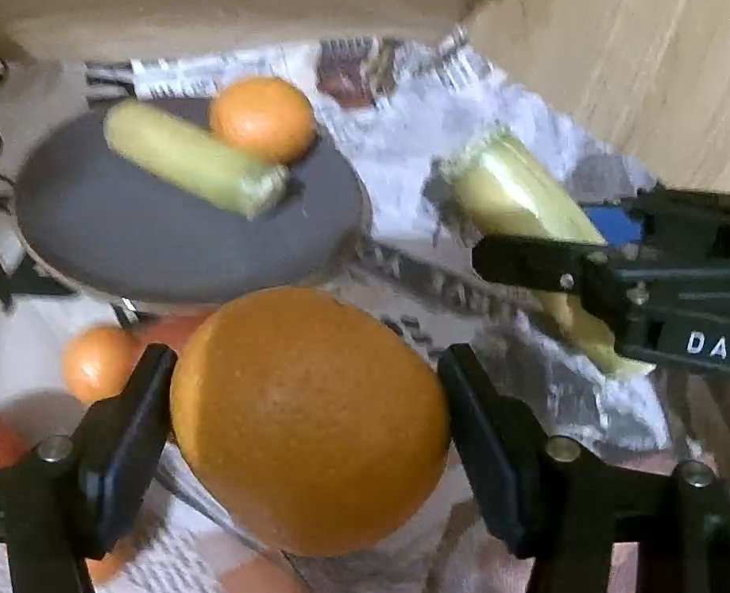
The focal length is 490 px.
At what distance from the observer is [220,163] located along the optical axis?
23.5 centimetres

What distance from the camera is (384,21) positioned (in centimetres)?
41.8

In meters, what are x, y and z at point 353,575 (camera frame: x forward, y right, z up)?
(0.155, -0.001, -0.100)

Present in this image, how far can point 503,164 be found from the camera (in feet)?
0.545

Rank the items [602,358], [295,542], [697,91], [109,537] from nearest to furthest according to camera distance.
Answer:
1. [109,537]
2. [295,542]
3. [602,358]
4. [697,91]

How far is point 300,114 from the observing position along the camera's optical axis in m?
0.266

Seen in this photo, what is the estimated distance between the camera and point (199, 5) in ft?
1.028

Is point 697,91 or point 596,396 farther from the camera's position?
point 697,91

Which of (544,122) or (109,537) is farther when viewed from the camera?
(544,122)

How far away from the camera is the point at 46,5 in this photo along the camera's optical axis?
24.2 centimetres

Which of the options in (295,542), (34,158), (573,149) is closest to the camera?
(295,542)

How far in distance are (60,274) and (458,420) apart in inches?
6.71

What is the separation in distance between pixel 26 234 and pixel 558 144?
42.5 centimetres

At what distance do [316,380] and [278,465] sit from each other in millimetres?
18

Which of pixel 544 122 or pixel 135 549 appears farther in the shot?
pixel 544 122

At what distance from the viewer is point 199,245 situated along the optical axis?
0.233 m

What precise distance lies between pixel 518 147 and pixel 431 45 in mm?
364

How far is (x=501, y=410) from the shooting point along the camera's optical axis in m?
0.093

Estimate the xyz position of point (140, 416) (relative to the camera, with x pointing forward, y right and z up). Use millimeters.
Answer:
(86, -43, -25)

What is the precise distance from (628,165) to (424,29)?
0.249 meters

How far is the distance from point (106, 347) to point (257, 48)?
31.6cm

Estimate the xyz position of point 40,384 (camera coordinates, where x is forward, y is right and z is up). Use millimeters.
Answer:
(166, -130, -41)

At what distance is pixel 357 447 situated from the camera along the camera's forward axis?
0.293 ft
